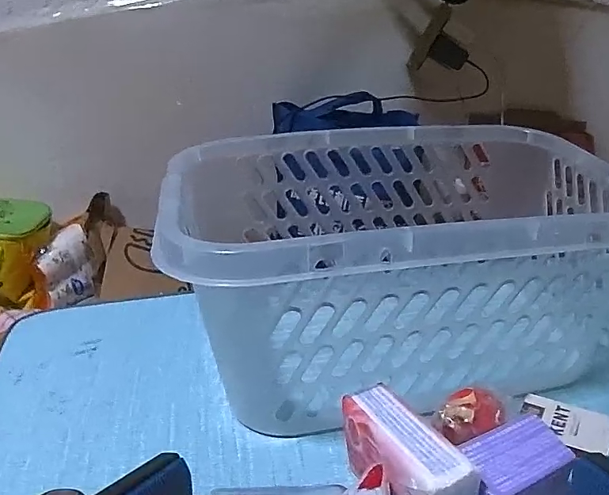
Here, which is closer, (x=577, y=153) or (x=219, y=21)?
(x=577, y=153)

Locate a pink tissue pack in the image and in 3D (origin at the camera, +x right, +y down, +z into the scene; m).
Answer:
[409,460], at (0.043, 0.090, 0.235)

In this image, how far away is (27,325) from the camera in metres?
0.445

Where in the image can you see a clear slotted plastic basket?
[412,286]

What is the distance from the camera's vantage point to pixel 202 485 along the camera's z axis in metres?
0.292

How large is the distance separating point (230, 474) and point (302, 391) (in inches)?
2.36

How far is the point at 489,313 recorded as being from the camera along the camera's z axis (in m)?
0.302

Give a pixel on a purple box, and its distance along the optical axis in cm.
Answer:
[523,476], 23.7 cm

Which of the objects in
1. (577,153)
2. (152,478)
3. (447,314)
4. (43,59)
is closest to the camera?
(152,478)

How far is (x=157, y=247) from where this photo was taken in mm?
275

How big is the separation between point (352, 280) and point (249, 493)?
108 mm

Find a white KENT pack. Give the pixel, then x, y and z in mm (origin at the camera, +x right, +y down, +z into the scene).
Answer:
(575, 424), at (151, 97, 294)

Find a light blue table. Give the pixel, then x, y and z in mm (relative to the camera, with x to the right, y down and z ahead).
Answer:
(104, 397), at (-133, 94, 363)

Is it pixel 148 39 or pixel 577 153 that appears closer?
pixel 577 153

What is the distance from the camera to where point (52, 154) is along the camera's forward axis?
1057mm

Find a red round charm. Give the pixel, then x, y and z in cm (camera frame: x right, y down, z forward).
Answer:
(472, 413), at (8.2, 8.0, 27.2)

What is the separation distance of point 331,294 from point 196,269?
2.54 inches

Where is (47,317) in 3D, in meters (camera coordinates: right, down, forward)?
(-0.215, 0.052, 0.456)

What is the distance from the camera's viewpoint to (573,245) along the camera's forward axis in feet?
0.887

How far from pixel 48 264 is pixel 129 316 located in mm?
659

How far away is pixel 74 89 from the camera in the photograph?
1.012 m

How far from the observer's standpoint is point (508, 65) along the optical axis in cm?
104.3

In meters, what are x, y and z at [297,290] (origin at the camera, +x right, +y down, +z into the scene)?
(-0.003, 0.019, 0.270)
